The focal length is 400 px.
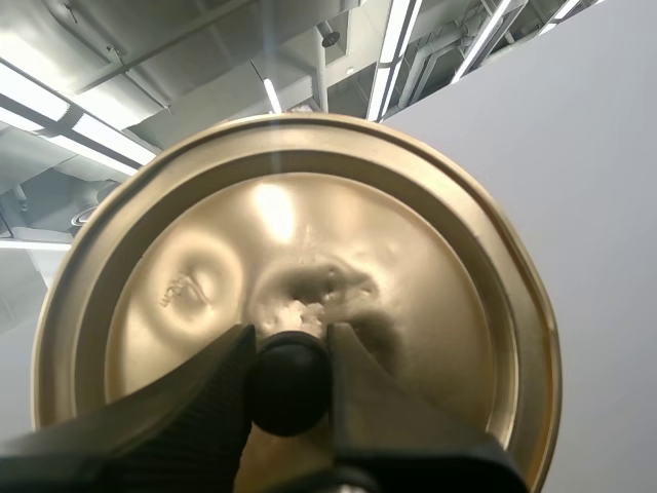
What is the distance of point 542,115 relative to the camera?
399 mm

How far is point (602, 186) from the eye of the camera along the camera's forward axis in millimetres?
391

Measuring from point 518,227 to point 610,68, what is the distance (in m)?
0.191

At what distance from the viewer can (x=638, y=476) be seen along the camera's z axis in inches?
14.14

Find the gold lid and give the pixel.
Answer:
(412, 268)

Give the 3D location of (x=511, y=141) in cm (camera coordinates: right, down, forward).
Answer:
(17.7, -9.9, 39.7)

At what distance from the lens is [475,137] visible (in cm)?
39.6

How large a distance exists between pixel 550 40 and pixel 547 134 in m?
0.102

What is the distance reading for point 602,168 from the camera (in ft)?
1.288

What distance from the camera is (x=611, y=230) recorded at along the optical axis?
15.22 inches

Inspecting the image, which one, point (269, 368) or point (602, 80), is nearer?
point (269, 368)

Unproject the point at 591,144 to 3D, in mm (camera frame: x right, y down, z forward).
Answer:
(257, -96, 395)

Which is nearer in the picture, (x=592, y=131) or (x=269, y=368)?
(x=269, y=368)

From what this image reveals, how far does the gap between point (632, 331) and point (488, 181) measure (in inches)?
7.68

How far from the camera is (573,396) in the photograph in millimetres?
370

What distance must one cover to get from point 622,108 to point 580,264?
164 mm

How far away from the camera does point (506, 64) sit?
1.333 ft

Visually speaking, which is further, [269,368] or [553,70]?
[553,70]
